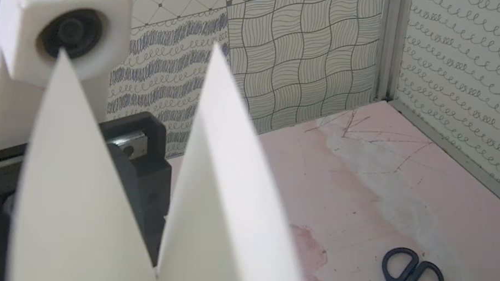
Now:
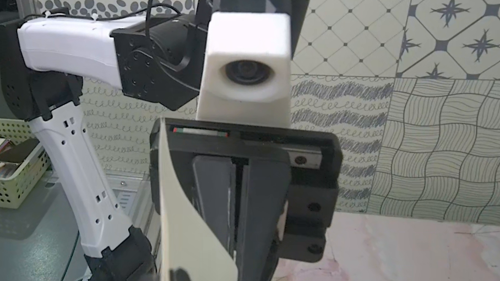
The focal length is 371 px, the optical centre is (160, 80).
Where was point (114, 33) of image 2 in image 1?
moved
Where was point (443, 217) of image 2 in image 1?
[296, 120]
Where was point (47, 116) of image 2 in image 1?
out of view
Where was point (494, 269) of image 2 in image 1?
[337, 152]
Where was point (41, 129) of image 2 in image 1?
out of view
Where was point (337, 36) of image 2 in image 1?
out of view
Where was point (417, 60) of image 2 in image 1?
out of view
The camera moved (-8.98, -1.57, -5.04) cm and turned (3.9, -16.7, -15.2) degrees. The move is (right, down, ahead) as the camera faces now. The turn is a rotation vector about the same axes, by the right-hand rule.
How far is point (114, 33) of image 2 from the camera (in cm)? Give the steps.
In image 1: it moved, so can't triangulate
Estimated depth ≈ 33.2 cm
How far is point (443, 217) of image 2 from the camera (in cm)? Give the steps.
In image 1: (296, 120)
Lens distortion: small, but non-square pixels can throw off triangulation
Estimated depth ≈ 75.5 cm
